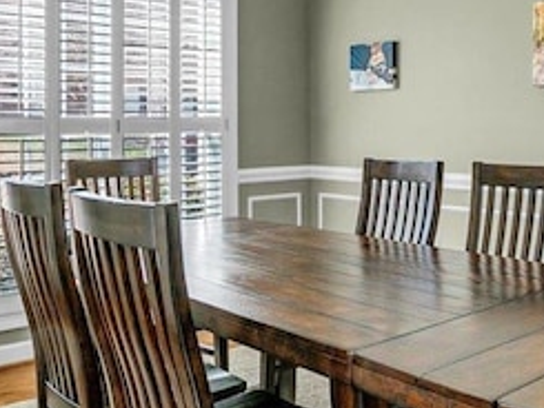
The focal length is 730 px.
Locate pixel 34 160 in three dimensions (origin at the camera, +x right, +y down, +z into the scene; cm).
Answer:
(-121, -23, 382)

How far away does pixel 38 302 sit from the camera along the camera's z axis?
207 cm

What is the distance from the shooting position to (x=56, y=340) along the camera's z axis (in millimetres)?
2053

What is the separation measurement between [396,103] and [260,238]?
2.02 m

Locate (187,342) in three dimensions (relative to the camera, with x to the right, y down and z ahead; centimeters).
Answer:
(-16, 26, 146)

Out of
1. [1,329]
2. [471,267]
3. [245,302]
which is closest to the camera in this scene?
[245,302]

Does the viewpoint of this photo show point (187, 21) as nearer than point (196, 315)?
No

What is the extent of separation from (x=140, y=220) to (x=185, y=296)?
17cm

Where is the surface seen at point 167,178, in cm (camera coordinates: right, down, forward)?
(-61, -16, 438)

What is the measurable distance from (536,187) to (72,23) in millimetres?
2603

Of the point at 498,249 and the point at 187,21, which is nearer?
the point at 498,249

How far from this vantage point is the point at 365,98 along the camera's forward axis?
4.60 metres

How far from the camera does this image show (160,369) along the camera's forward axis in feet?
5.10

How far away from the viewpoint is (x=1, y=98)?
145 inches

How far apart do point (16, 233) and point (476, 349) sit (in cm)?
126

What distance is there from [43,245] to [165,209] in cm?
62

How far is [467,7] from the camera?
154 inches

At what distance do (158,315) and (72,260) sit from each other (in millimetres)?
568

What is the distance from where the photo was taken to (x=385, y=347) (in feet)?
4.79

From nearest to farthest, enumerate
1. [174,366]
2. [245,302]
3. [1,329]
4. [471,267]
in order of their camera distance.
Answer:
1. [174,366]
2. [245,302]
3. [471,267]
4. [1,329]

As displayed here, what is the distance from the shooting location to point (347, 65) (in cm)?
469

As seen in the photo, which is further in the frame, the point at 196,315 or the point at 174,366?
the point at 196,315

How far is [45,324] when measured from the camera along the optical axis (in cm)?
210
